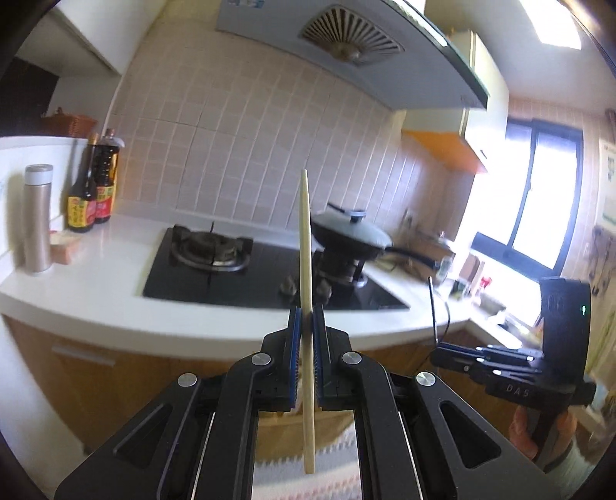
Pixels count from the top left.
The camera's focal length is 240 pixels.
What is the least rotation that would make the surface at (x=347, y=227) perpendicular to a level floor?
About 76 deg.
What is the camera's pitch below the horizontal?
About 15 deg.
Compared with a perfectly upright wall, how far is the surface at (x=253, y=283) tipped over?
About 88 deg.
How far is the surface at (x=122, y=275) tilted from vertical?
About 90 deg.
